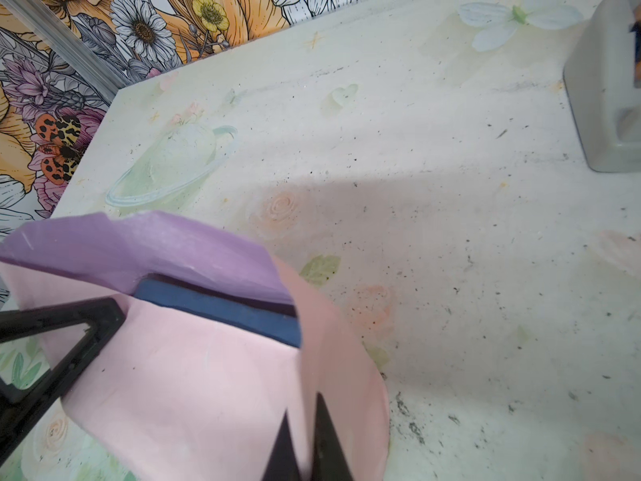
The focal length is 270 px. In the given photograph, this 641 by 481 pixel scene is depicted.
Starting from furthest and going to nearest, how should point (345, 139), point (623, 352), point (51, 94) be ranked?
point (51, 94) → point (345, 139) → point (623, 352)

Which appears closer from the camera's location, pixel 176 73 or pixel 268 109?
pixel 268 109

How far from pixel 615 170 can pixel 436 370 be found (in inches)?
7.42

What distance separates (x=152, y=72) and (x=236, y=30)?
10.30 inches

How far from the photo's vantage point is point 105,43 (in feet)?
1.944

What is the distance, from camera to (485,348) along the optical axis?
19.4 cm

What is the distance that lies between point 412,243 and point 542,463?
154mm

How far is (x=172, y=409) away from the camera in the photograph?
0.114 metres

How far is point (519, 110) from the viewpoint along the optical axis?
26.0 centimetres

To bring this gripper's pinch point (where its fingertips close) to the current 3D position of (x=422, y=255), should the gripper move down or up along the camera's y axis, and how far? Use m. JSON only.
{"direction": "up", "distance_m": 0.043}

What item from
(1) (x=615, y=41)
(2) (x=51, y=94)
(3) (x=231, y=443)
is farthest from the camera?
(2) (x=51, y=94)

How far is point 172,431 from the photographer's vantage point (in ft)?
0.362

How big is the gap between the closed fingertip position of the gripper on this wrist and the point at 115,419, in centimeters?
9.8

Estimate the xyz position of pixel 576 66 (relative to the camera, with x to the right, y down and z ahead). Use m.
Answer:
(0.209, -0.133, 0.242)

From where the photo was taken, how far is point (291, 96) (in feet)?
1.272

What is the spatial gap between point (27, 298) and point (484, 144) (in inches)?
13.21

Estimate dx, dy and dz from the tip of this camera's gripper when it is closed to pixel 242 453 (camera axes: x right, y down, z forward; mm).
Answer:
(-25, 24, 11)

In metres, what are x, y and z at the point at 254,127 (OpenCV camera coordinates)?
(-0.096, -0.150, 0.389)

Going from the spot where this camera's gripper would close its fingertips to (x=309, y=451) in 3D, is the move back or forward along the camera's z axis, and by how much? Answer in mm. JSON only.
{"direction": "back", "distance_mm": 25}

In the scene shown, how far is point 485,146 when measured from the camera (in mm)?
257

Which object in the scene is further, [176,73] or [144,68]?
[144,68]

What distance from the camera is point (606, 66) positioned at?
0.210 meters

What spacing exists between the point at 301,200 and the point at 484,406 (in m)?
0.232

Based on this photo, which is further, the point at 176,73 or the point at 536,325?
the point at 176,73

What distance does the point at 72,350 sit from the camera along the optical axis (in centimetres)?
12.4

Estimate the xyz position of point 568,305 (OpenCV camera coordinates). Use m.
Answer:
(0.167, 0.041, 0.190)

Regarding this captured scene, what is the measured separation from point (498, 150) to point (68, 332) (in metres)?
0.331
